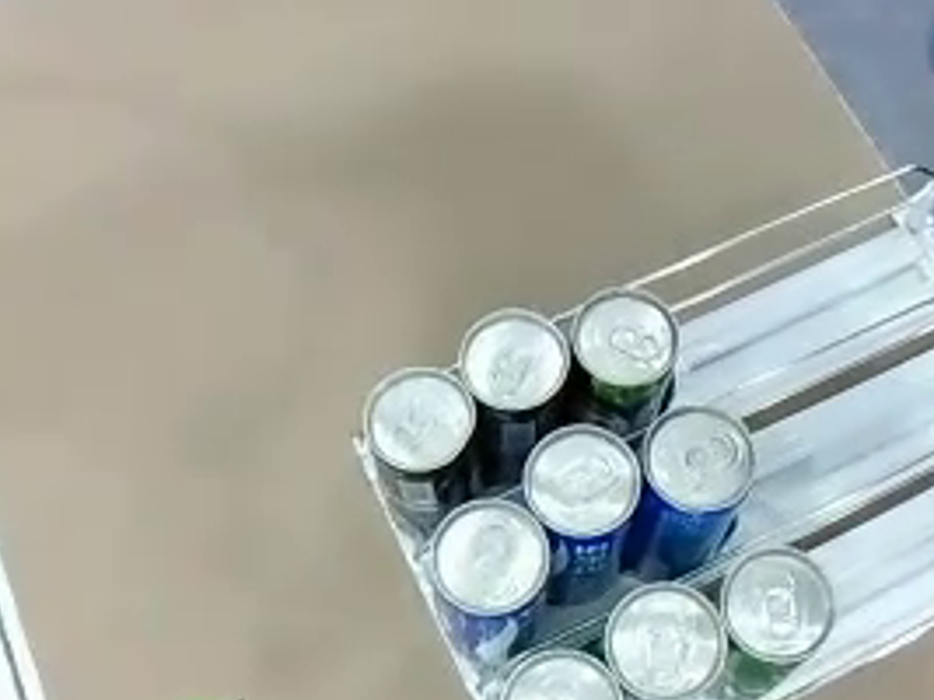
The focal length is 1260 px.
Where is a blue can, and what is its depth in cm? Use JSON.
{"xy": [694, 449], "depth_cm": 55.8}
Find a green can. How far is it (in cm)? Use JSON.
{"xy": [778, 607], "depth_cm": 53.0}
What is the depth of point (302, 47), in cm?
80.9
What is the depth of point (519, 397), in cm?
58.1
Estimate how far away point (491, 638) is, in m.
0.580
